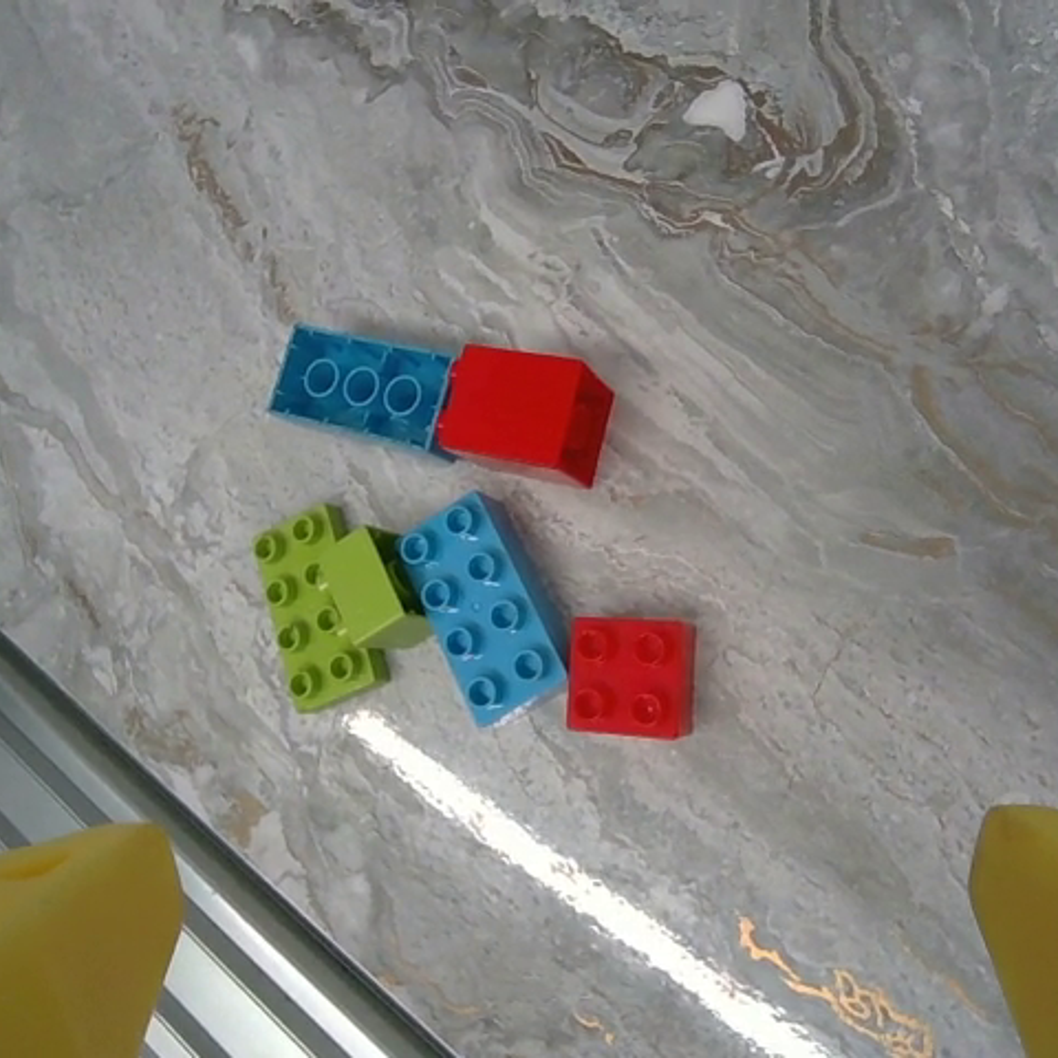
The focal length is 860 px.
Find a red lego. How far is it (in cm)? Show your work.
Location: (525, 413)
Edges: (447, 392), (604, 429)
Span in pixels = sqrt((604 - 447)**2 + (429 - 392)**2) = 161 px
Physical span ~ 4.8 cm
Depth = focal length * physical span / span in pixels = 860 * 4.8 / 161 = 25.6 cm
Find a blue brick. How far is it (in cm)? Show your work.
Location: (501, 629)
Edges: (441, 513), (534, 700)
Span in pixels = sqrt((534 - 441)**2 + (700 - 513)**2) = 209 px
Physical span ~ 6.2 cm
Depth = focal length * physical span / span in pixels = 860 * 6.2 / 209 = 25.5 cm
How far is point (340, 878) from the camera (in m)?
0.277
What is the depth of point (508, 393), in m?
0.248
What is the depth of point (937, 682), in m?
0.226
